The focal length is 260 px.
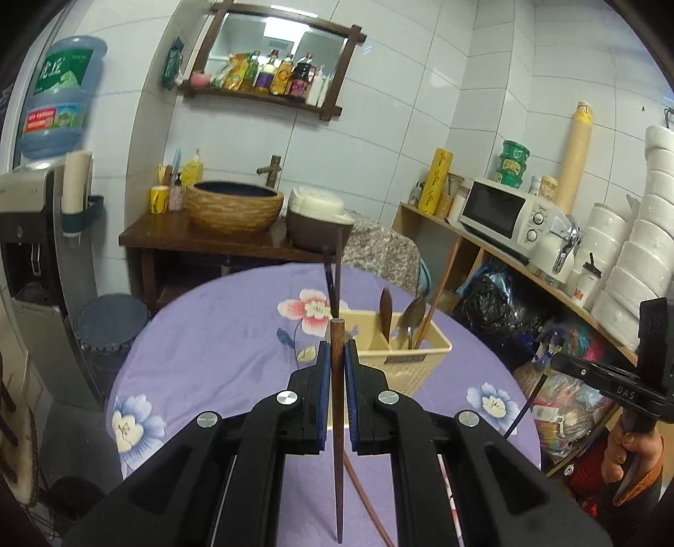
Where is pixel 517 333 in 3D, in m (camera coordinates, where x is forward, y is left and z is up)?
(0.735, -0.626, -0.176)

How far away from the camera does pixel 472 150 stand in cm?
112.9

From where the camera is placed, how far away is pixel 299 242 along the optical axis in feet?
2.83

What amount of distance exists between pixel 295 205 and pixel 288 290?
13.82 inches

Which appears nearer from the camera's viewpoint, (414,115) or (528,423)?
(528,423)

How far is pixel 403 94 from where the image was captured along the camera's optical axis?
1093 millimetres

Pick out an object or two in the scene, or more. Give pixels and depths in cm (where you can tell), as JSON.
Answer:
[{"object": "brown wooden chopstick", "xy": [337, 442]}, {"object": "cream perforated utensil holder", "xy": [417, 362], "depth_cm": 27.1}, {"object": "purple floral cloth", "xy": [211, 337], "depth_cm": 39.2}, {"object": "wooden stand", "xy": [210, 239], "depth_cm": 76.0}, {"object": "water dispenser", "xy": [34, 236]}, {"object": "microwave", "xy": [506, 211], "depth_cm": 88.1}]

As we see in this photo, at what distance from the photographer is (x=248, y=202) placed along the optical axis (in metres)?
0.76

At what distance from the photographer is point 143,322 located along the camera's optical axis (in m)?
0.66

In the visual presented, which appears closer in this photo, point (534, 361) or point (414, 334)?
point (414, 334)

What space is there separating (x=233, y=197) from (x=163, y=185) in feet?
1.67

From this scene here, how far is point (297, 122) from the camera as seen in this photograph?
1034 mm

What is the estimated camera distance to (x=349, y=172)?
1244mm

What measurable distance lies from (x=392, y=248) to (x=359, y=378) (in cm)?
92.4

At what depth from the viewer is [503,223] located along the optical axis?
895mm

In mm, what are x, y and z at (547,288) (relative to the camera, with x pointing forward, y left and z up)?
(635, -681, -18)

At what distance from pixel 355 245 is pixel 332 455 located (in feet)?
2.65

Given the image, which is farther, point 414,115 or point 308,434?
point 414,115
